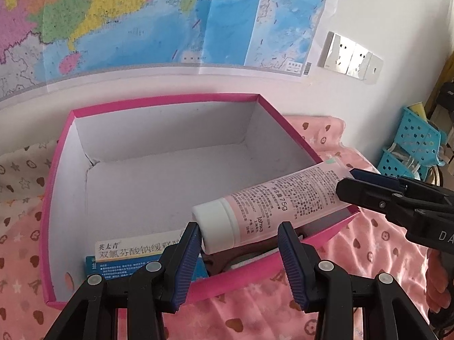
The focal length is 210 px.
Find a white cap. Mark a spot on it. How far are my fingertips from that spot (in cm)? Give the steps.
Where the fingertips would meet: at (240, 228), depth ≈ 13.1 cm
White cap: at (210, 215), depth ≈ 11.7 cm
Ahead = object depth − fingertip depth = 11.7 − 13.1 = -1.4 cm
Right of the fingertips ≈ -1.7 cm
Down from the fingertips ≈ -1.1 cm
Straight-line distance = √(ahead² + right² + down²) = √((-1.4)² + (-1.7)² + (-1.1)²) = 2.5 cm
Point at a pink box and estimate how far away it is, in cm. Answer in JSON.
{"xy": [131, 167], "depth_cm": 29.2}
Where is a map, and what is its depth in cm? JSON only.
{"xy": [221, 23], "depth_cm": 24.3}
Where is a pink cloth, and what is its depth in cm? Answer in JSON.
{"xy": [249, 329], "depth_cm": 17.7}
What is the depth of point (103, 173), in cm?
26.8
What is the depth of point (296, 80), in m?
0.376
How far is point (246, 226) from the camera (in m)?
0.121
